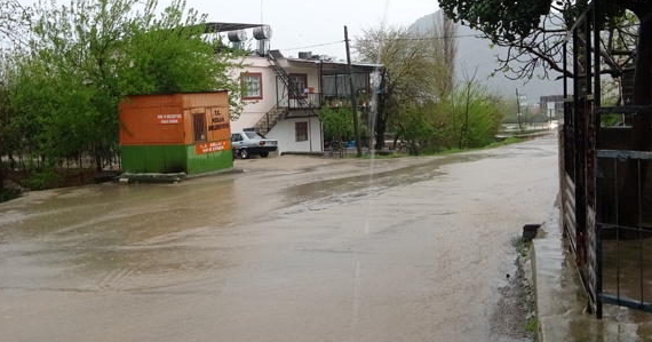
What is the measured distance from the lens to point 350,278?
8.66 meters

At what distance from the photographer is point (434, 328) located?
6.61 meters

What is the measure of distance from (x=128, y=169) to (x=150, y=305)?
55.8 ft

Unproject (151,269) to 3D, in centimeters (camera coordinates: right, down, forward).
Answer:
(-229, 129, 974)

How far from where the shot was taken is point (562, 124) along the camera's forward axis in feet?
30.0

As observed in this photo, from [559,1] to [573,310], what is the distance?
4214 millimetres

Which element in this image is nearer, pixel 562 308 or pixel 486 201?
pixel 562 308

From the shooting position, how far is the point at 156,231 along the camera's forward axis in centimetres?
1298

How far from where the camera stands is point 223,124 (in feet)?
80.5

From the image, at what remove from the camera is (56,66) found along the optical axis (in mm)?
23468

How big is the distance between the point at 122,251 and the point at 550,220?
625 centimetres

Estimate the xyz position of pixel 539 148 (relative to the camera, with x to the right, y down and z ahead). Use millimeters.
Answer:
(9841, -1056, 34465)

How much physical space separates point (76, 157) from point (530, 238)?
18.8 meters

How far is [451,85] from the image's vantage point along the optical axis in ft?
158

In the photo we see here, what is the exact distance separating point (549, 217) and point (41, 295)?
680 cm

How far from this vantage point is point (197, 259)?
403 inches

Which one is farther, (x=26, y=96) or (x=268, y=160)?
(x=268, y=160)

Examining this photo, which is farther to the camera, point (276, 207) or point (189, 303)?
point (276, 207)

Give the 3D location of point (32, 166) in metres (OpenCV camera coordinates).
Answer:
(-9.79, -0.15, 24.66)

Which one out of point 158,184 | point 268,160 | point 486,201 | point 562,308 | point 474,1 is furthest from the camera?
point 268,160

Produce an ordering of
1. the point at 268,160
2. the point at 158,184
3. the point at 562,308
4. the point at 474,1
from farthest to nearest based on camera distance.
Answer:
1. the point at 268,160
2. the point at 158,184
3. the point at 474,1
4. the point at 562,308

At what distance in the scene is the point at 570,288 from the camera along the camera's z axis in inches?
242

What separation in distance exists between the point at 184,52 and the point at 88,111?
3.70m
